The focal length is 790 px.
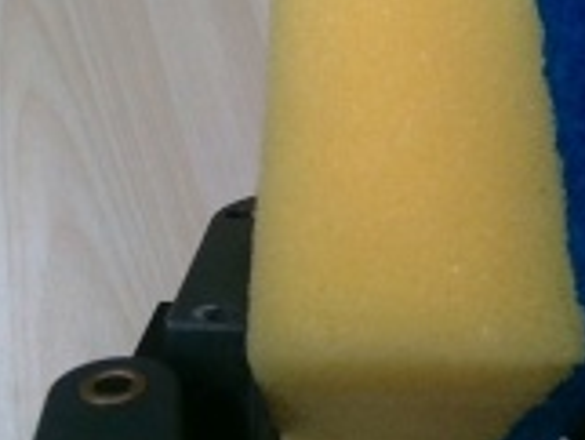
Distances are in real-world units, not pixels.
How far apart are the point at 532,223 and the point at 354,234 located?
1.4 cm

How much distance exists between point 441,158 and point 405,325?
0.56 inches

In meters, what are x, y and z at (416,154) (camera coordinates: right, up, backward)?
(0.010, 0.005, -0.064)

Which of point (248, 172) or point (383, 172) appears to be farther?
point (248, 172)

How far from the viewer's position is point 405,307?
0.060m

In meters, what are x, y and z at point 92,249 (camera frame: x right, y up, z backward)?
(-0.052, -0.007, -0.210)

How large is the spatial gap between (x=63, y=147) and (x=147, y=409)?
168 mm

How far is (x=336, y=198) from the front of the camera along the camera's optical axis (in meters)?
0.064

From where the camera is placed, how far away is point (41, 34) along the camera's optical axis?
0.787ft

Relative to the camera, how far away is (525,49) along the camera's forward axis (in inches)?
2.64

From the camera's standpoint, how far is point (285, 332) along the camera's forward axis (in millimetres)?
61

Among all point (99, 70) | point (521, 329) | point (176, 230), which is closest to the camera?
point (521, 329)

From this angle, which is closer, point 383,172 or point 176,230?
point 383,172

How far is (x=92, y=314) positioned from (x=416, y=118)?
15.3 cm

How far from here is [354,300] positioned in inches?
2.40

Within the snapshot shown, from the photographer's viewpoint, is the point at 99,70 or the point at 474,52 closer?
the point at 474,52

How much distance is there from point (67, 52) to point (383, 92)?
18.9cm

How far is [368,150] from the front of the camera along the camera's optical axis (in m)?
0.065

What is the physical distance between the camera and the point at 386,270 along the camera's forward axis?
0.061m

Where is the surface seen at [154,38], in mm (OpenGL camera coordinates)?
(-41, 55, -237)

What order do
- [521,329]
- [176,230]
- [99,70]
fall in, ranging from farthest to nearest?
[99,70]
[176,230]
[521,329]

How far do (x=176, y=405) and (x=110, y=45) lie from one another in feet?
0.614

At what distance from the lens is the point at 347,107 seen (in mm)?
66
